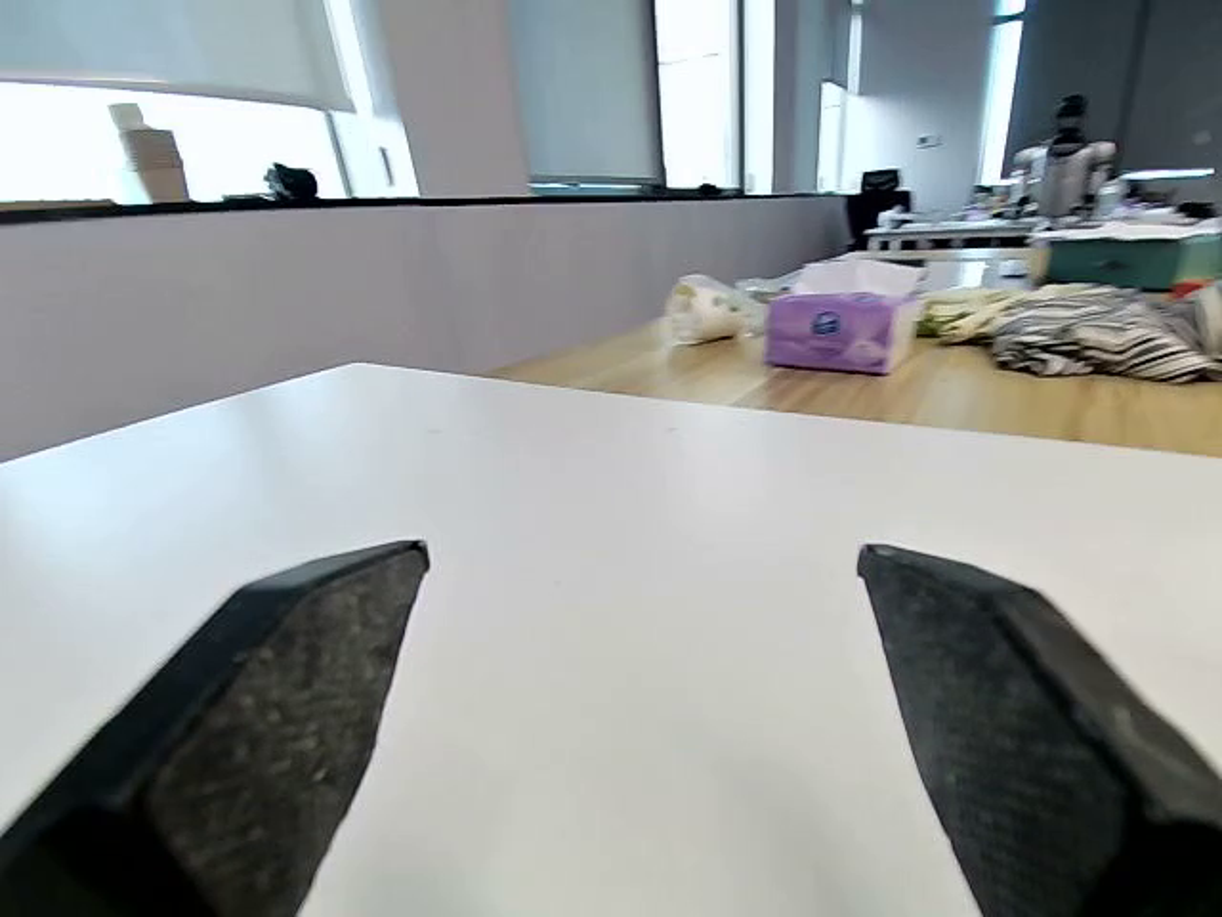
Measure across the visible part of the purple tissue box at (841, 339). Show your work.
Real span: about 6.8 cm
Edges: (839, 368), (845, 292)
Span in the image = sqrt((845 - 839)^2 + (368 - 292)^2) = 76 px
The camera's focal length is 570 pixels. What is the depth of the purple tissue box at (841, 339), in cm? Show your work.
Depth = focal length * real span / span in the image = 570 * 6.8 / 76 = 51.0 cm
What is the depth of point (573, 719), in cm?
17.1
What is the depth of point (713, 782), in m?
0.15
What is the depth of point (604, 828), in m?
0.14
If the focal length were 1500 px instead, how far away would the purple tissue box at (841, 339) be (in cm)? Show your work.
Depth = focal length * real span / span in the image = 1500 * 6.8 / 76 = 134.2 cm
